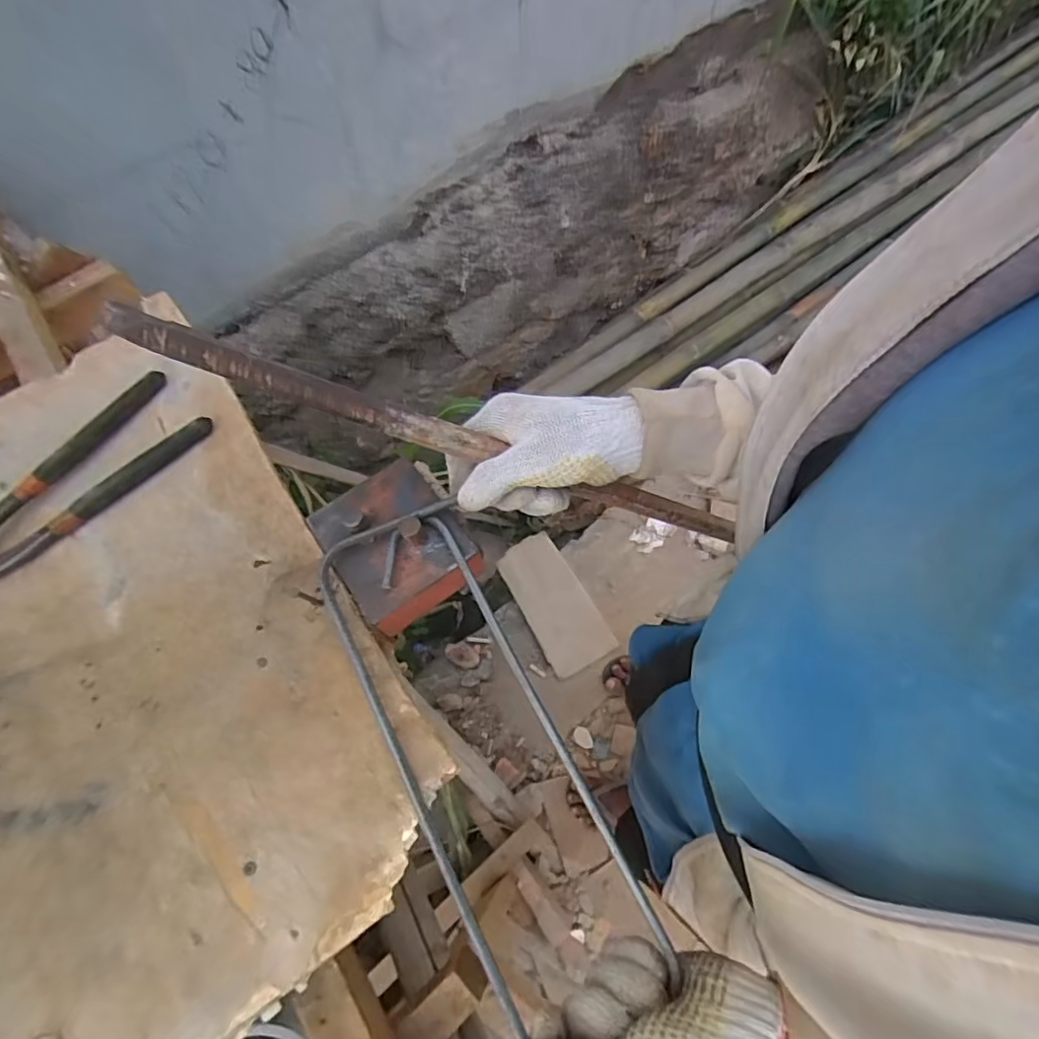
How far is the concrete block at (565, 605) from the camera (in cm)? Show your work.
Edge pixels: (517, 543), (590, 665)
True size ≈ 35.4 cm
Size in pixels = √((590 − 517)² + (665 − 543)²) = 142 px
Focal length ≈ 570 px
Depth = focal length × true size ÷ size in pixels = 570 × 35.4 ÷ 142 = 142.1 cm
